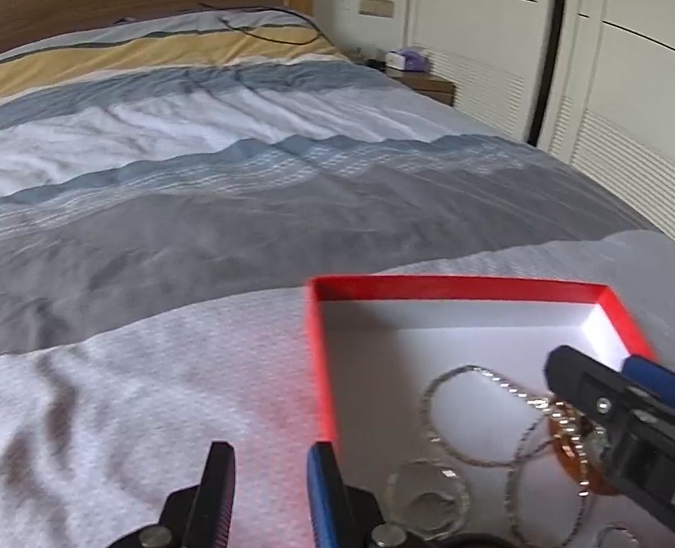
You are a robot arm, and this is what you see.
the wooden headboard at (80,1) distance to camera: 109.9 centimetres
